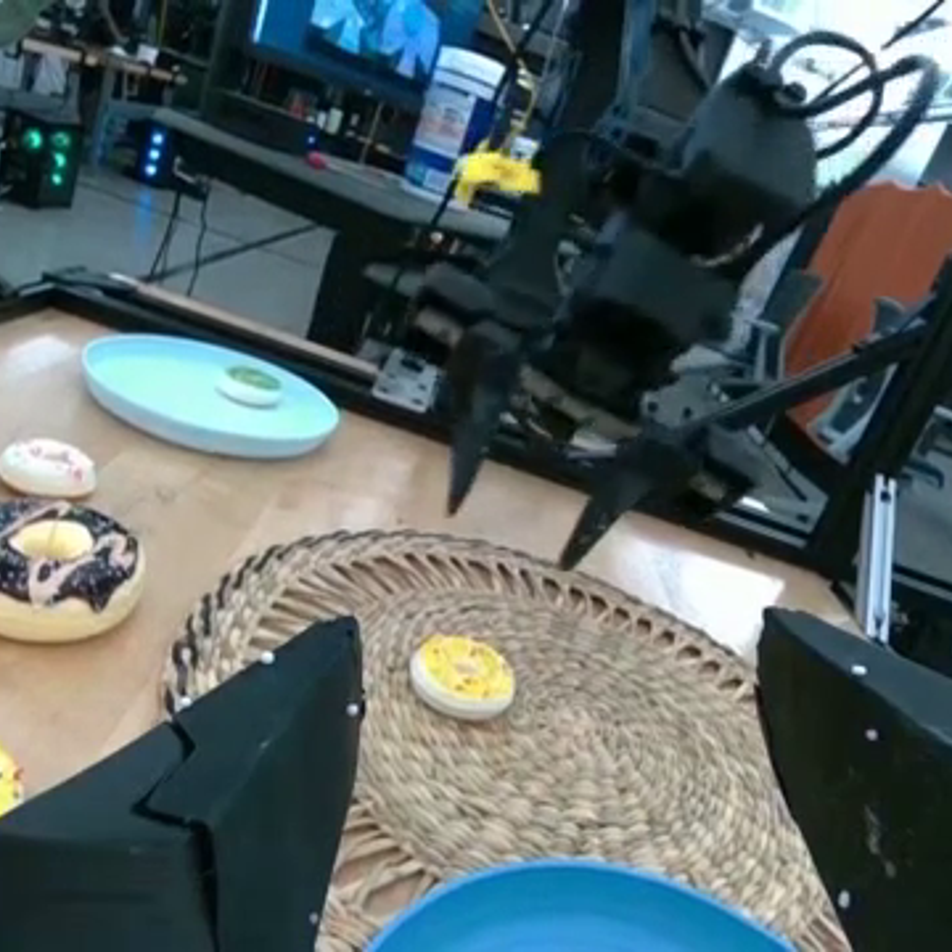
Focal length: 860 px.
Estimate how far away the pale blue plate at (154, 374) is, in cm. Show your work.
Actual size: about 17.5 cm
Opposite edges: (82, 366), (331, 428)
Size in pixels = sqrt((331 - 82)^2 + (428 - 366)^2) = 257 px
Depth = focal length * actual size / size in pixels = 860 * 17.5 / 257 = 58.6 cm
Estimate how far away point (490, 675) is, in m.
0.405
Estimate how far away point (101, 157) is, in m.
4.338
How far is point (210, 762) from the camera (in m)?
0.067
